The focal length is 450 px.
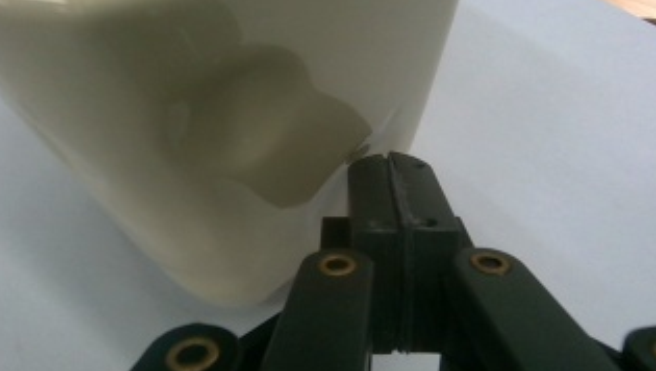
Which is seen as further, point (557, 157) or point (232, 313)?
point (557, 157)

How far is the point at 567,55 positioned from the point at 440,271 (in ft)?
0.485

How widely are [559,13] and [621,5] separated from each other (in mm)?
67

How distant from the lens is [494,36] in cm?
18.4

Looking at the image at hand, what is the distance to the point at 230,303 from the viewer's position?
0.117 metres

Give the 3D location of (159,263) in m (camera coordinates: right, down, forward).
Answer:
(-0.048, 0.022, 0.131)

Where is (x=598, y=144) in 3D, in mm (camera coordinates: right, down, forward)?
(99, -15, 160)

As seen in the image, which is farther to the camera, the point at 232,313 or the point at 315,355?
the point at 232,313

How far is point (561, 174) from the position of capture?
0.154 meters

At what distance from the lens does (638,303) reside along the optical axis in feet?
0.438

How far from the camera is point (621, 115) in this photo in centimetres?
16.7

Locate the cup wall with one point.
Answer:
(217, 105)

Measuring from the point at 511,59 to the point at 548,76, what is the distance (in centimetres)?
1.6

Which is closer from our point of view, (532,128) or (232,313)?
(232,313)

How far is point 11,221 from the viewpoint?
142 millimetres

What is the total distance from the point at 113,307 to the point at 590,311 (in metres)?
0.138

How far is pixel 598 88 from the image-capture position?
17.3 centimetres

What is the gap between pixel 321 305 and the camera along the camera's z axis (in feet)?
0.206
